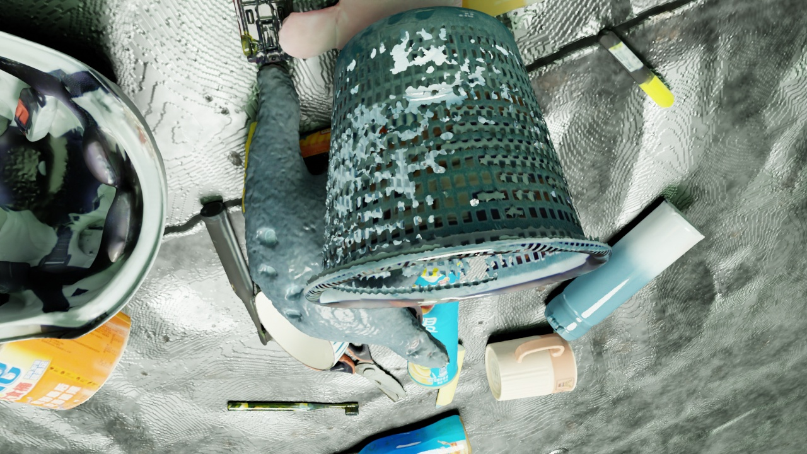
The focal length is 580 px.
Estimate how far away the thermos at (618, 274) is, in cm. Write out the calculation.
Opposite edges: (556, 331), (684, 218)
Actual size parallel to the image plane ≈ 22.0 cm
Apparent size = √((684 − 556)² + (331 − 218)²) = 171 px
Depth = focal length × actual size / apparent size = 580 × 22.0 / 171 = 74.6 cm
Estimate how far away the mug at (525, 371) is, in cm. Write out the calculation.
Opposite edges: (486, 373), (575, 360)
Actual size parallel to the image plane ≈ 12.4 cm
Apparent size = √((575 − 486)² + (373 − 360)²) = 90 px
Depth = focal length × actual size / apparent size = 580 × 12.4 / 90 = 79.9 cm
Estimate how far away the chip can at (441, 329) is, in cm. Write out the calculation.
Opposite edges: (436, 266), (431, 388)
Actual size parallel to the image plane ≈ 14.9 cm
Apparent size = √((436 − 431)² + (388 − 266)²) = 122 px
Depth = focal length × actual size / apparent size = 580 × 14.9 / 122 = 70.8 cm
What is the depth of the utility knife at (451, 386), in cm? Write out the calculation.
Opposite edges: (461, 344), (441, 406)
Actual size parallel to the image plane ≈ 9.5 cm
Apparent size = √((461 − 441)² + (406 − 344)²) = 65 px
Depth = focal length × actual size / apparent size = 580 × 9.5 / 65 = 84.8 cm
